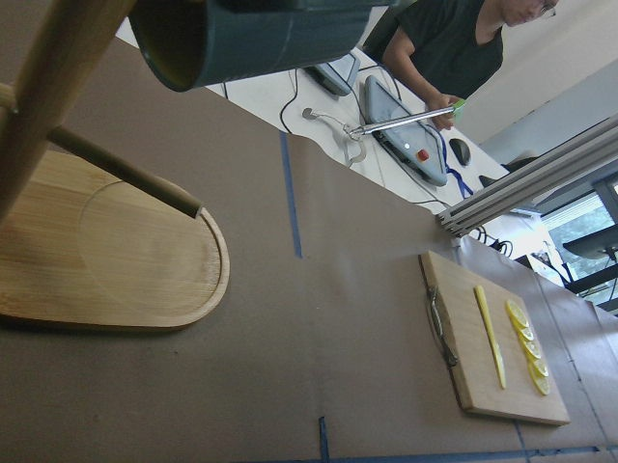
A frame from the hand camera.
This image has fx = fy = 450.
quick q: the point at (119, 94) farther from cam than the point at (37, 319)? Write 1 for yes and 0 for no.
Answer:
1
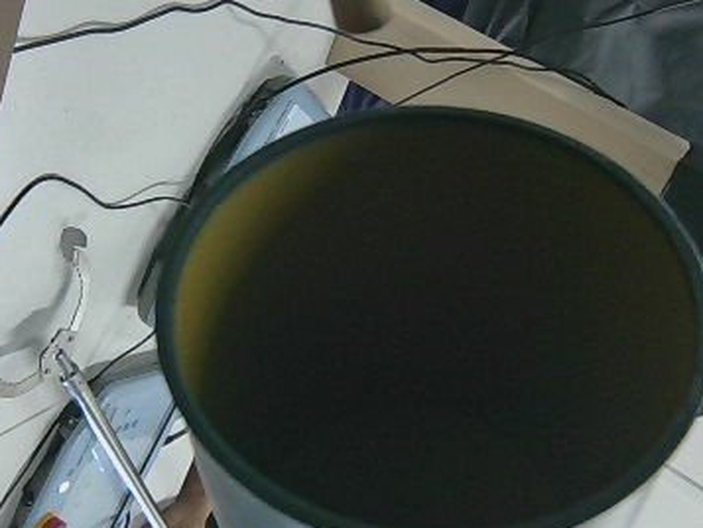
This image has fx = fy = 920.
quick q: the point at (119, 243) farther from cam than the point at (597, 310)? Write 1 for yes and 0 for no.
Answer:
1
